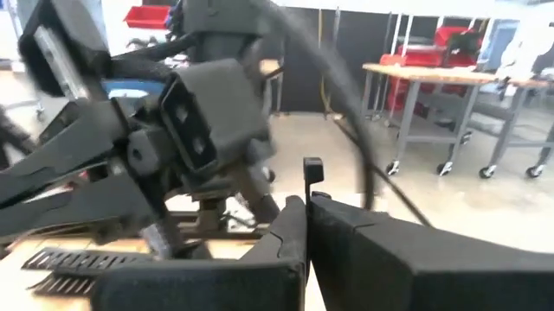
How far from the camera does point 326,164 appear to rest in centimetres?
307.7

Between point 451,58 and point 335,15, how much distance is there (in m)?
1.796

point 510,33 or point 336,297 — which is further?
point 510,33

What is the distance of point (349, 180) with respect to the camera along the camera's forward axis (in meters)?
2.768

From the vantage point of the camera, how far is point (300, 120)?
4636 mm

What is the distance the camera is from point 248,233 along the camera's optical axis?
0.549 m

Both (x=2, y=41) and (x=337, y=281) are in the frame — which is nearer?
(x=337, y=281)

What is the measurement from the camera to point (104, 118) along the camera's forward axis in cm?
13.2

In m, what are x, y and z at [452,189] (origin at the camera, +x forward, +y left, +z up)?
(2.767, -1.736, -0.323)

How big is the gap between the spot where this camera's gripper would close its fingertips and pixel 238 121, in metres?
0.050

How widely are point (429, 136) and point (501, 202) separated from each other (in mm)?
912

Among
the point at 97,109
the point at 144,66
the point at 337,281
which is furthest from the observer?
the point at 144,66

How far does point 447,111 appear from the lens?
10.841 feet

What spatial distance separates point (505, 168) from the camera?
332.5 cm

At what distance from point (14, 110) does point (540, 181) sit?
621.2cm

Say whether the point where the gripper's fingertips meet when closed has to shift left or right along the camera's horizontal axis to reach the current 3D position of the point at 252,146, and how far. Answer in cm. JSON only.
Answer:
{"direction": "left", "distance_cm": 2.3}

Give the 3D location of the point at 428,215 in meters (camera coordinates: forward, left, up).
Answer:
(2.302, -1.249, -0.484)

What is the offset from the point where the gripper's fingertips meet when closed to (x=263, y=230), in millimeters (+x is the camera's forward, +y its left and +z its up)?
(449, 39, -127)

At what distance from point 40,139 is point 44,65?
49 millimetres

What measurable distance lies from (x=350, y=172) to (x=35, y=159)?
2.950 m

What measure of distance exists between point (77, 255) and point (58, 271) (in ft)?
0.098

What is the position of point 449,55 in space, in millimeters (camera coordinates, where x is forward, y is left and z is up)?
(3497, -2165, 1283)

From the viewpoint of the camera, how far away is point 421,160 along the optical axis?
133.34 inches

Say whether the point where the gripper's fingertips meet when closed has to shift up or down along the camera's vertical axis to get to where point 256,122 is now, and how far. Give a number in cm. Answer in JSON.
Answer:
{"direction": "up", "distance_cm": 3.5}

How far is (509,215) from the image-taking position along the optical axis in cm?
237.7

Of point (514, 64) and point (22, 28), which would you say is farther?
point (514, 64)

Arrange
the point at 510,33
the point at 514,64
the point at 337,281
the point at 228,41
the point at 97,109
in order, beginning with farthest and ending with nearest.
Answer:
the point at 510,33 → the point at 514,64 → the point at 228,41 → the point at 97,109 → the point at 337,281
